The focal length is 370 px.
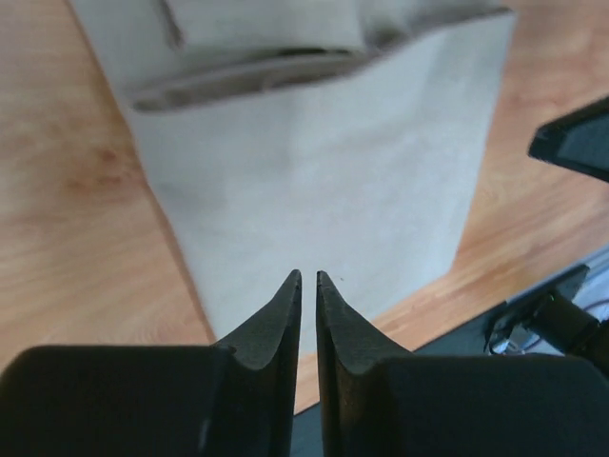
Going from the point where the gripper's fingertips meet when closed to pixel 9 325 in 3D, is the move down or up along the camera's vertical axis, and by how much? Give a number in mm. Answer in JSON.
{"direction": "down", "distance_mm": 25}

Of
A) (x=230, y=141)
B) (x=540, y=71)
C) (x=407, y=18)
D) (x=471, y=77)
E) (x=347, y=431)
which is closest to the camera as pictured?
(x=347, y=431)

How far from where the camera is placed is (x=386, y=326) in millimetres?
348

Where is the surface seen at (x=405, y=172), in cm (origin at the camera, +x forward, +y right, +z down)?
(23.6, 6.0, -3.7)

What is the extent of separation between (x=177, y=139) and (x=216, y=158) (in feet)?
0.06

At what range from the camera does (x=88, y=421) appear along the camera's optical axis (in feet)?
0.10

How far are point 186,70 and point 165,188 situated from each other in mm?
53

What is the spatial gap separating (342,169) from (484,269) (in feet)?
0.84

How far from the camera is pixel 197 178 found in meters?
0.17

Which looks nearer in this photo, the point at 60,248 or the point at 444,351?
the point at 60,248

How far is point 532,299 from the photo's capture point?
1.582ft

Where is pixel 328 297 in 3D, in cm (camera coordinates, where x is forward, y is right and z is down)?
(11.4, 0.5, 2.0)

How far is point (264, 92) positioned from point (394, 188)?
0.371 ft

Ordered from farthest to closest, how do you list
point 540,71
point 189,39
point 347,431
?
point 540,71 → point 189,39 → point 347,431

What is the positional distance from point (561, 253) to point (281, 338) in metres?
0.52

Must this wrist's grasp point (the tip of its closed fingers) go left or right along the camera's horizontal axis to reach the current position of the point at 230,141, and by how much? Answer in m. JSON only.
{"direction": "left", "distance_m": 0.035}

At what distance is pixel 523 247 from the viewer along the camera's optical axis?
41.0 centimetres

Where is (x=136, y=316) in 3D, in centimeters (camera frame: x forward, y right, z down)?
(20.8, -9.8, 4.8)

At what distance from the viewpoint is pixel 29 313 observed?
0.18 m

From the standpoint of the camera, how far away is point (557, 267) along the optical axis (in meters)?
0.49

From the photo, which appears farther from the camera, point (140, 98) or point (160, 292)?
point (160, 292)

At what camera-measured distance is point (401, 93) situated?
7.73 inches

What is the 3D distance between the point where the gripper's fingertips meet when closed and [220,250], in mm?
74

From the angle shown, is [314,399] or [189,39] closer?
[189,39]

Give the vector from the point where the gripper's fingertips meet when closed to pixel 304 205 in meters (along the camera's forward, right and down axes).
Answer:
(0.064, -0.002, -0.035)

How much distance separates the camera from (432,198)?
26.4 cm

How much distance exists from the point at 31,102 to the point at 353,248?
7.32 inches
